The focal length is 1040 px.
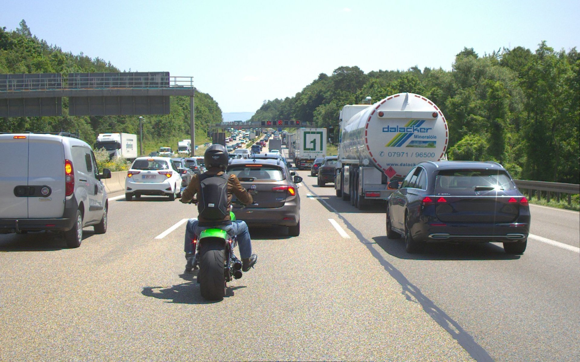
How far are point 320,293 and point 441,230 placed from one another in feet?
13.5

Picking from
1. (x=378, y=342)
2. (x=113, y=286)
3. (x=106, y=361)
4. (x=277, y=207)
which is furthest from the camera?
(x=277, y=207)

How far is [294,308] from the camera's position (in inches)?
412

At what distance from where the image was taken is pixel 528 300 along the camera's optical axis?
11.2 m

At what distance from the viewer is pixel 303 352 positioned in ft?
27.1

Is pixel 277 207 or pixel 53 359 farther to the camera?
pixel 277 207

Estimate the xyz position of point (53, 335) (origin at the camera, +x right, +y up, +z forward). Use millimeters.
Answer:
(-2016, -1355, 8888)

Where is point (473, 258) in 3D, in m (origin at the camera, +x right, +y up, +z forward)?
(2.84, -1.23, 15.89)

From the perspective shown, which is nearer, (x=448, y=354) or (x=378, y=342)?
(x=448, y=354)

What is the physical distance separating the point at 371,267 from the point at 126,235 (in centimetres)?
687

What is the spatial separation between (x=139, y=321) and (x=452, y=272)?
5584 mm

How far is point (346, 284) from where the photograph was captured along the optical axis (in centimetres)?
1252

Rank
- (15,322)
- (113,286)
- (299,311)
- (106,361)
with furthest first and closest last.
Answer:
(113,286), (299,311), (15,322), (106,361)

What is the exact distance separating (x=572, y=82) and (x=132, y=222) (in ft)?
170

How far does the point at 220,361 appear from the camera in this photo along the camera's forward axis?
7838 mm

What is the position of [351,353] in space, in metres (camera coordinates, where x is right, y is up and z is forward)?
(0.50, -1.38, 8.15)

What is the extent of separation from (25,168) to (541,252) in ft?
27.5

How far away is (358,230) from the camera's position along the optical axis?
71.0 ft

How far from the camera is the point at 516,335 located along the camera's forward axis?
9.04m

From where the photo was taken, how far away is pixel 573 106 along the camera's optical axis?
2731 inches

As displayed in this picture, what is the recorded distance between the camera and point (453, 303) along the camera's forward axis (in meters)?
10.9

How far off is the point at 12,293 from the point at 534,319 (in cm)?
569

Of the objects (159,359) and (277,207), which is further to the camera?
(277,207)
